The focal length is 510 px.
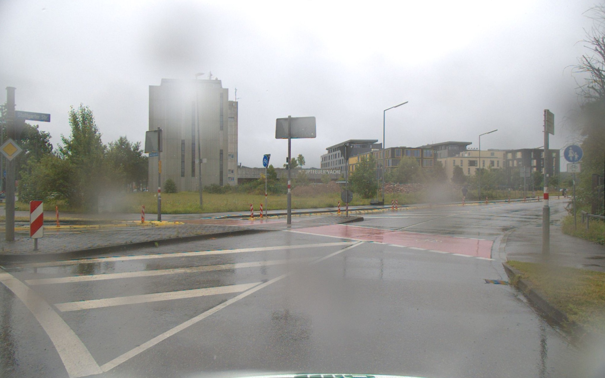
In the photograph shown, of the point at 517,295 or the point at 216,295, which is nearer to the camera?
the point at 216,295

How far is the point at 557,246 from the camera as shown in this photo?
1440cm

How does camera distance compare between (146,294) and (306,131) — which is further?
(306,131)

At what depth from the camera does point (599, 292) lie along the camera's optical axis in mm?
7615

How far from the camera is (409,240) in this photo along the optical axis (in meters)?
15.9

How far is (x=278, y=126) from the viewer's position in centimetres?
2110

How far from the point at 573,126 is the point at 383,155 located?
40.2 metres

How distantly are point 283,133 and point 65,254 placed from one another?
1149cm

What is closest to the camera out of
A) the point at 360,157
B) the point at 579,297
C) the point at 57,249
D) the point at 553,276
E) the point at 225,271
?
the point at 579,297

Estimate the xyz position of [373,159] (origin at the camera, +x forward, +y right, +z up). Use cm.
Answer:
(5891, 767, 290)

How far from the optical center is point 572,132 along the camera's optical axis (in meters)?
6.96

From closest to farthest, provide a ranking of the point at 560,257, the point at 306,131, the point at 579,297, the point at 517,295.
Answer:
the point at 579,297 < the point at 517,295 < the point at 560,257 < the point at 306,131

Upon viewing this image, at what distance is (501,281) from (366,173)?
165ft

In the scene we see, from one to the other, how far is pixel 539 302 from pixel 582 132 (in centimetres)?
237

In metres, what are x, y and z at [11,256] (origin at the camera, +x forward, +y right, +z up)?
(10.41, -6.06, -1.38)

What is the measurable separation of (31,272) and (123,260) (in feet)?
5.79

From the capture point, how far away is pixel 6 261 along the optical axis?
10371mm

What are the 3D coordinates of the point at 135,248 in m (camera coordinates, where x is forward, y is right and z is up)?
(12.33, -4.16, -1.43)

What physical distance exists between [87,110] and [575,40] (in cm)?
3095

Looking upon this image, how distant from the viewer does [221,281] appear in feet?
27.9

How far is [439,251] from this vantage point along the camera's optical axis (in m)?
13.4

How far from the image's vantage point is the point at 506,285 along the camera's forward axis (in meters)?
8.93

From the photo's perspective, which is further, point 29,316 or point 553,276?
point 29,316
